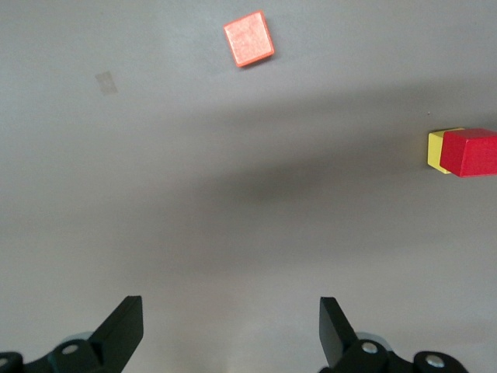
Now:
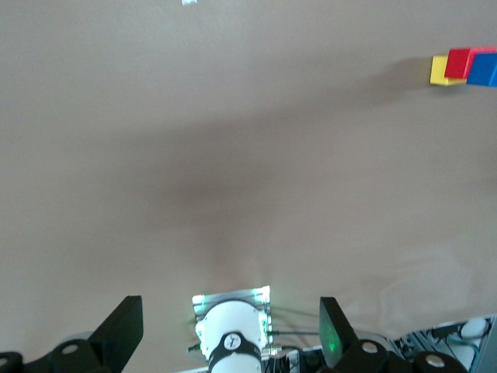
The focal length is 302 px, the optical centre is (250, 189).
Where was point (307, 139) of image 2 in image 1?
[269, 232]
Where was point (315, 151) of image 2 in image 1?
[281, 245]
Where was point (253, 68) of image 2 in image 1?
[193, 158]
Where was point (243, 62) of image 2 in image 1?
[180, 152]
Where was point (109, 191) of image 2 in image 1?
[54, 283]
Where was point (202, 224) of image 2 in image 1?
[157, 318]
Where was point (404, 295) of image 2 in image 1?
out of view
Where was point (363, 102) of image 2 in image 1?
[338, 190]
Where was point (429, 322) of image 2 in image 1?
out of view
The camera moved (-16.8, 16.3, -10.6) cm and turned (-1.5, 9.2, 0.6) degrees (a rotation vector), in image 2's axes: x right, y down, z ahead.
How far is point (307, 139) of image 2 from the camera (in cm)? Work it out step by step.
Match in image 1: (269, 232)
Lens distortion: small
Without the rotation = (269, 232) rotated by (1.5, -9.2, -0.6) degrees = (221, 224)
Parallax in x = 221 − 307 = -86 px
Pixels from centre = 221 − 250 = -29 px
Depth = (focal length × move right − pixels from centre × move ahead) ÷ parallax = (302 × (-16.8) − (-29) × (-10.6)) ÷ (-86) = (-5073.6 − 307.4) ÷ (-86) = -5381 ÷ (-86) = 62.6 cm
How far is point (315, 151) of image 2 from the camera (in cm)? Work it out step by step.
Match in image 1: (281, 245)
Lens distortion: small
Without the rotation = (281, 245) rotated by (1.5, -9.2, -0.6) degrees = (233, 237)
Parallax in y = 237 − 151 = 86 px
Pixels from centre = 237 − 189 = 48 px
Depth = (focal length × move down − pixels from centre × move ahead) ÷ parallax = (302 × 16.3 − 48 × (-10.6)) ÷ 86 = (4922.6 − (-508.8)) ÷ 86 = 5431.4 ÷ 86 = 63.2 cm
